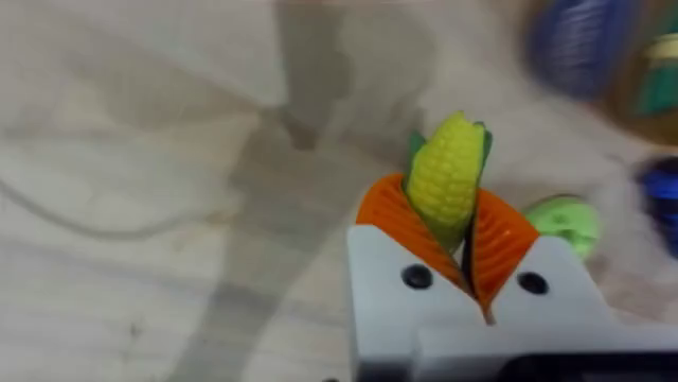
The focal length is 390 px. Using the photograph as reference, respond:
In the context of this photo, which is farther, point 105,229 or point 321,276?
point 321,276

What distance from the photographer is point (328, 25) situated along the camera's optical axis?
0.805ft

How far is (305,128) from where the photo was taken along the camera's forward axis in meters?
0.27

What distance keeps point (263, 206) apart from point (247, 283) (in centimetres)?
6.6

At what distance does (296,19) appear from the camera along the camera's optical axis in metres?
0.24

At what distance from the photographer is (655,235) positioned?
42.0cm

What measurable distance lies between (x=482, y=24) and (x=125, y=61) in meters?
0.23

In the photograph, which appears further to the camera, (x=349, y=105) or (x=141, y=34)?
(x=349, y=105)

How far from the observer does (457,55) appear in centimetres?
27.7

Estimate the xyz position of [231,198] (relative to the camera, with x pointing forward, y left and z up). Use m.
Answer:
(0.271, 0.073, -0.003)

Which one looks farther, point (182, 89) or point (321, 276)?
point (321, 276)

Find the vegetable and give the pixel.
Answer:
(448, 174)

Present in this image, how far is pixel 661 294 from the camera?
46.4 cm

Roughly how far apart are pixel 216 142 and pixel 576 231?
34.6cm

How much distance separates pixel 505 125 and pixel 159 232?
276 millimetres

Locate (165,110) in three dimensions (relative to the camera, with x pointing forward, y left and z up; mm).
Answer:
(237, 104, 51)

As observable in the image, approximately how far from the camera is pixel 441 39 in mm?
269

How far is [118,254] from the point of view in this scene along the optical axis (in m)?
0.26
